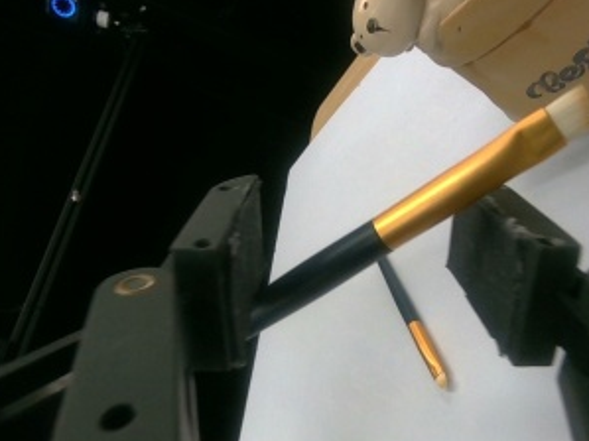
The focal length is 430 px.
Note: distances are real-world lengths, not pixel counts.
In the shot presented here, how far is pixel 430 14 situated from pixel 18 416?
0.143m

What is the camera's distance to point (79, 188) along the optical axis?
1077 millimetres

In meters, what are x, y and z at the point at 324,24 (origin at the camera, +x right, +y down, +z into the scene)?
(0.096, -0.618, 1.344)

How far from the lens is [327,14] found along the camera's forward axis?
1325 mm

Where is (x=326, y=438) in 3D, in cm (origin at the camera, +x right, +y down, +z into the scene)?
(2.2, 15.0, 29.2)

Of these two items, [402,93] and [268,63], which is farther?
[268,63]

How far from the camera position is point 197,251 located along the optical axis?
0.256 ft

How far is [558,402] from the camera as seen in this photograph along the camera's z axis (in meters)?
0.141

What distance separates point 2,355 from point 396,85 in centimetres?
100.2

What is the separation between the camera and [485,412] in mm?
170

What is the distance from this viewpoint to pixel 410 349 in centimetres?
22.9

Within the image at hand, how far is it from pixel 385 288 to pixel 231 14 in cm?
124.7

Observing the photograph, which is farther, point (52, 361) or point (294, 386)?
point (294, 386)

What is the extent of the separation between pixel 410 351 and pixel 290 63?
1.228m

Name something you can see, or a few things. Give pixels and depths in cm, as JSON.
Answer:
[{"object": "brush", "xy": [459, 184], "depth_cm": 7.7}]

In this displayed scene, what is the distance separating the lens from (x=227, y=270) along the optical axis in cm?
8.0

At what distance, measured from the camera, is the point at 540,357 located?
0.078 m

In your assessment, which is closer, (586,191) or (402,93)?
(586,191)
